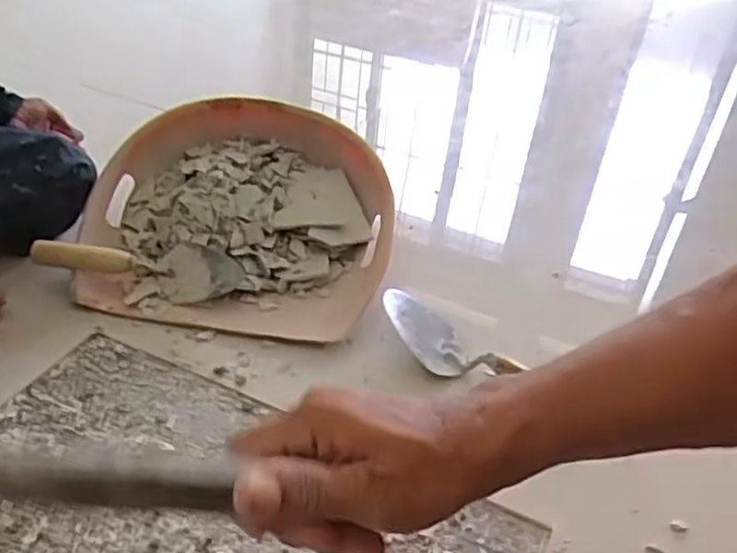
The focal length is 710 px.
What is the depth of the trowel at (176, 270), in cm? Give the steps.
Opposite edges: (33, 261), (241, 265)
Actual size ≈ 28.2 cm
Size in pixels = √((241 − 33)² + (265 − 261)²) = 208 px
Depth = focal length × actual size / size in pixels = 710 × 28.2 / 208 = 96.3 cm
